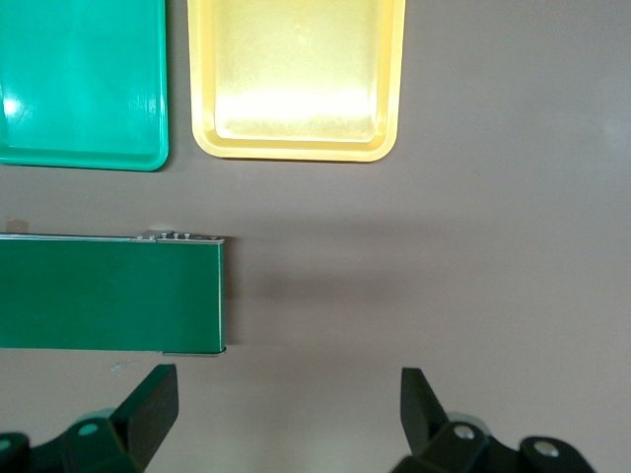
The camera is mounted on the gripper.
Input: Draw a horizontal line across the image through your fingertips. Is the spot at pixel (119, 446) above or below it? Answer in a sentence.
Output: In the image, the spot at pixel (119, 446) is below the fingertips.
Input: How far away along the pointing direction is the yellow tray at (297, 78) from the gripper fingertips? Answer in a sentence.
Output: Along the tool axis, the yellow tray at (297, 78) sits beyond the tool tip by 0.370m.
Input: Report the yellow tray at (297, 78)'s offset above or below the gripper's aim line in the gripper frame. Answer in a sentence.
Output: The up/down offset of the yellow tray at (297, 78) from the tool axis, in the gripper frame, is 0.230m up.
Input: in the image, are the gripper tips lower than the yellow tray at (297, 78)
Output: Yes.
